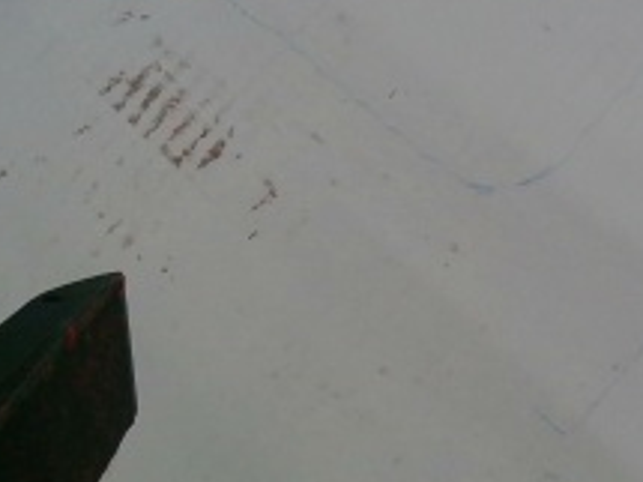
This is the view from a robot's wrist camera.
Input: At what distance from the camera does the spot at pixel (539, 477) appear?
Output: The spot at pixel (539, 477) sits about 22.8 centimetres away.
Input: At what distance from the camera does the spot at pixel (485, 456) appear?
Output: The spot at pixel (485, 456) sits about 23.3 centimetres away.
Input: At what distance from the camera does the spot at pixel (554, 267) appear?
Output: The spot at pixel (554, 267) sits about 25.0 centimetres away.
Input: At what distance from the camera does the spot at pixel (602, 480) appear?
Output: The spot at pixel (602, 480) sits about 22.4 centimetres away.
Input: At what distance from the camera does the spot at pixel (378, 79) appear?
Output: The spot at pixel (378, 79) sits about 28.9 centimetres away.
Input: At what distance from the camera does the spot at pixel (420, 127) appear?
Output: The spot at pixel (420, 127) sits about 27.8 centimetres away.
